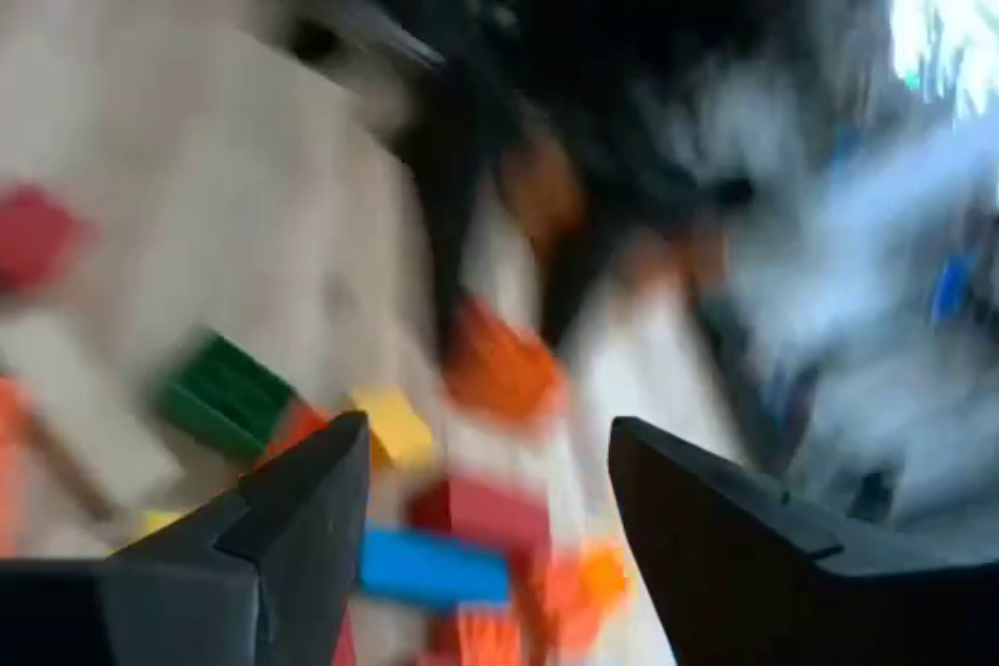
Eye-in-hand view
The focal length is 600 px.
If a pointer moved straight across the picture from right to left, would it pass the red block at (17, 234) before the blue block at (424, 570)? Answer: no
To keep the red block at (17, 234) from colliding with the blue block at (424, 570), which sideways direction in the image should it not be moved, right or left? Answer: right
